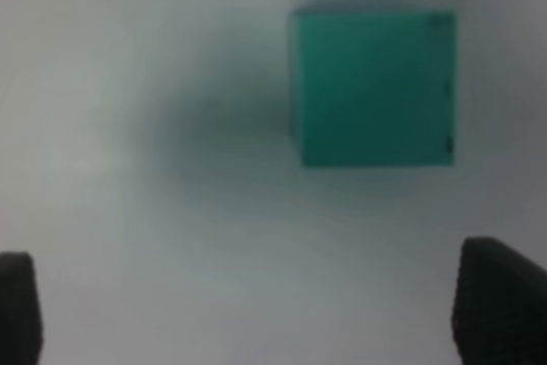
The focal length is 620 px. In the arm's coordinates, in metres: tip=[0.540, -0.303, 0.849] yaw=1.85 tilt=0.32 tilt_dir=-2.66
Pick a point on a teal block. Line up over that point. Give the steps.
Teal block: pixel (374, 74)
Going straight down, the gripper lands at: (235, 191)
Gap right in the picture ≈ 0.035 m
Gap up in the picture ≈ 0.038 m
Picture right, in the arm's axes = (cos(yaw), sin(yaw)) = (cos(1.85), sin(1.85)) = (-0.276, 0.961)
Picture up, in the arm's axes = (-sin(yaw), cos(yaw)) = (-0.961, -0.276)
Move = gap right × picture right + gap up × picture up = 0.035 × (-0.276, 0.961) + 0.038 × (-0.961, -0.276) = (-0.046, 0.023) m
Goal = tip + move = (0.540, -0.303) + (-0.046, 0.023) = (0.494, -0.280) m
Distance to move = √((-0.046)² + 0.023²) = 0.051 m
Lined up before moving (within 0.02 m)? 0.051 ≥ 0.02, so no
